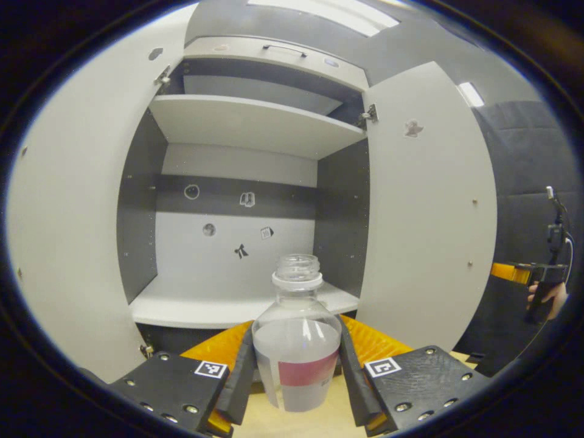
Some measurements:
> Is the bottle near (297, 350) or is pixel (182, 159) the farther one from the camera?
pixel (182, 159)
> Find the real distance, not the image one, between pixel (156, 158) and the cabinet near (241, 182). In centimetres, please. A rough figure will do. Digits only.
27
> Let me know the depth of the cabinet near (241, 182). In centimetres, please. A rough figure will do. Digits only.
57
